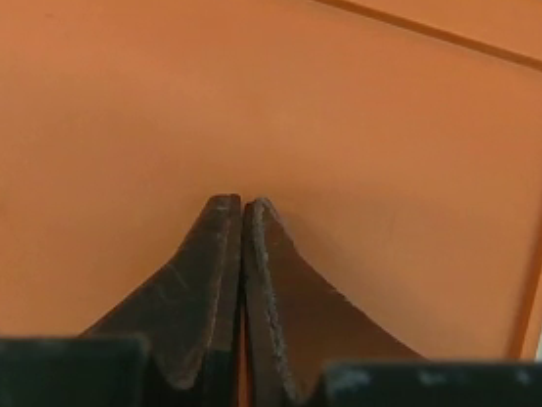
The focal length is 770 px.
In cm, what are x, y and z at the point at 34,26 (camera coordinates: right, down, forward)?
(-4.9, -3.6, 15.4)

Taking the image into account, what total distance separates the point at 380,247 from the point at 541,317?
34mm

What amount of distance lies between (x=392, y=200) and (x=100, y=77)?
2.50 inches

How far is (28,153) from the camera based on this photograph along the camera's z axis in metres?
0.152

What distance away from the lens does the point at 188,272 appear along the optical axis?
0.339 feet

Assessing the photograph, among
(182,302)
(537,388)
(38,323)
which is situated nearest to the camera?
(537,388)

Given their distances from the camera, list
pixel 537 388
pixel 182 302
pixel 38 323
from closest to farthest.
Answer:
pixel 537 388, pixel 182 302, pixel 38 323

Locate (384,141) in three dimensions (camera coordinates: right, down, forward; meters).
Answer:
(0.023, -0.013, 0.155)

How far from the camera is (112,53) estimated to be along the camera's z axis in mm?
154

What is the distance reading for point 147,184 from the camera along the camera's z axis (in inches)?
6.02

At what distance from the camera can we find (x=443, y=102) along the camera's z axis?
0.512 ft

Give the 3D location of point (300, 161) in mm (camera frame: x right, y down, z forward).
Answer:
(6, -9, 154)

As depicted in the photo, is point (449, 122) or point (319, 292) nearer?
point (319, 292)

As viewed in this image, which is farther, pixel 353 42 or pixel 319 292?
pixel 353 42

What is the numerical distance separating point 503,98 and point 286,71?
4.5cm

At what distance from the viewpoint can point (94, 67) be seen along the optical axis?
0.154m

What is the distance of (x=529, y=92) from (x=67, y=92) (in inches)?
3.70

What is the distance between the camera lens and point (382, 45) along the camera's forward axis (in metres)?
0.156

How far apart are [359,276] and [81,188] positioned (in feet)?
0.188

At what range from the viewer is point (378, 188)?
155mm

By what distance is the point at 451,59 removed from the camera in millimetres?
157

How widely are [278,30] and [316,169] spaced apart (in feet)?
0.097

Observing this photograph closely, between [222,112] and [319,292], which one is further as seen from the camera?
[222,112]
